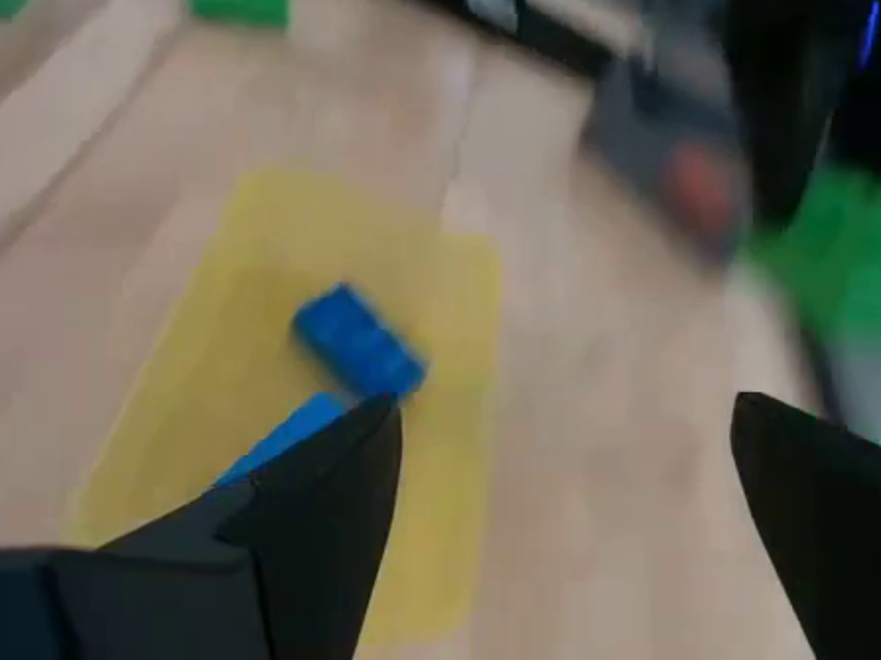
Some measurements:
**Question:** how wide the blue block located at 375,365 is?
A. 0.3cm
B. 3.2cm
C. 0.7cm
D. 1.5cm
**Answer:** B.

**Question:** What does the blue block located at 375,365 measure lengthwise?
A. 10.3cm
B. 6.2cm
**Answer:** B.

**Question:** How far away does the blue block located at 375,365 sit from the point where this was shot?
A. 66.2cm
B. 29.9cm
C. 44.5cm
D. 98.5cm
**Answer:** B.

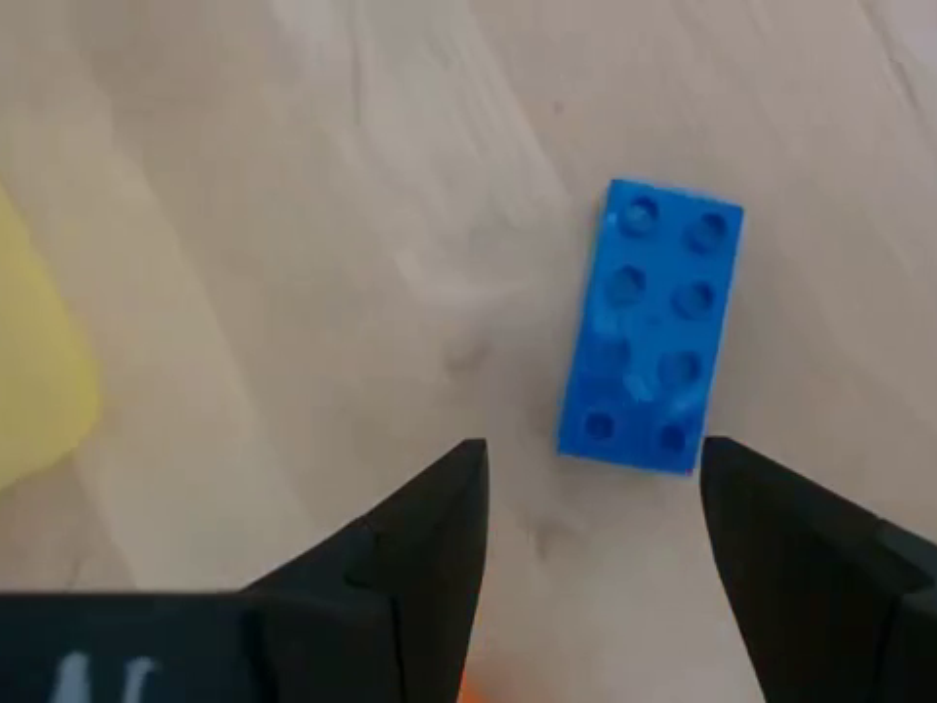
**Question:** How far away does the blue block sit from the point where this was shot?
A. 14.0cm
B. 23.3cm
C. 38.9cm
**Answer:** A.

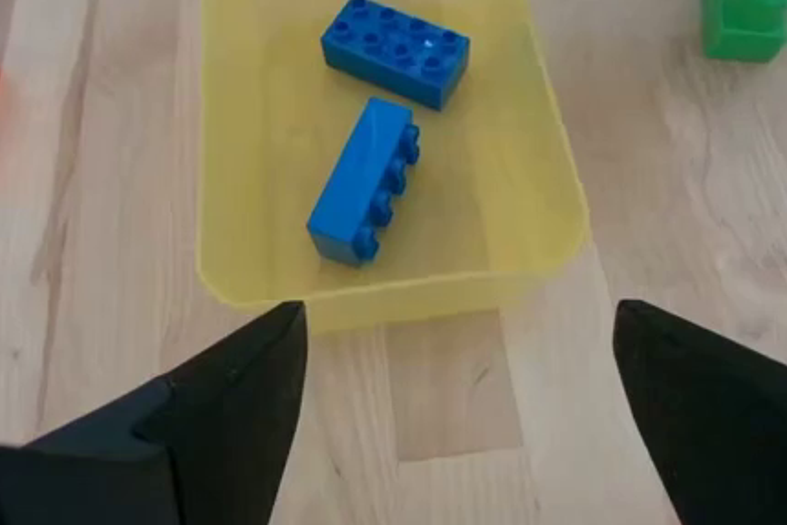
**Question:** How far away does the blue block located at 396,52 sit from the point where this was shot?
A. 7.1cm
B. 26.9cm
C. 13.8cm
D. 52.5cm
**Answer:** B.

